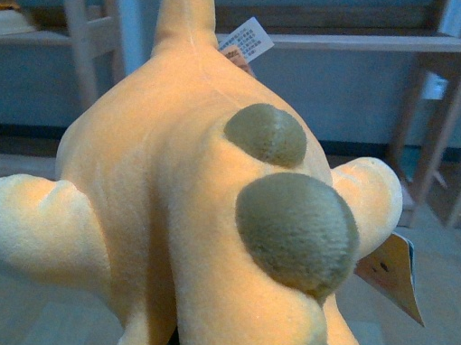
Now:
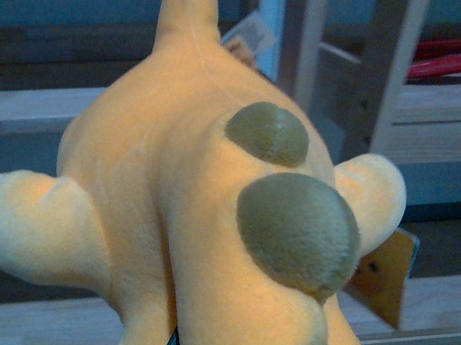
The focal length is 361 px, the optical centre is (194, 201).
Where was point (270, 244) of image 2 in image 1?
on the gripper
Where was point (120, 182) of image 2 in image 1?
[119, 185]
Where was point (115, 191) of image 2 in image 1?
[113, 194]
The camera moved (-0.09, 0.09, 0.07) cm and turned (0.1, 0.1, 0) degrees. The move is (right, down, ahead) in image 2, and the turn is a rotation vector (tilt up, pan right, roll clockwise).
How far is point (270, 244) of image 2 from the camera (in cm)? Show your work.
Same point in image 1: it moves with the camera, so can't triangulate
Depth by eye ≈ 5.9 cm
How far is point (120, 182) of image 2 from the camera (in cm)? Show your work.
Same point in image 1: (119, 185)
Lens distortion: small
With the camera's turn undone = (119, 185) rotated by (-0.1, -0.1, 0) degrees = (118, 186)
Shift in y = 186 - 182 = 4 px, too small to triangulate
Depth by eye ≈ 11.7 cm
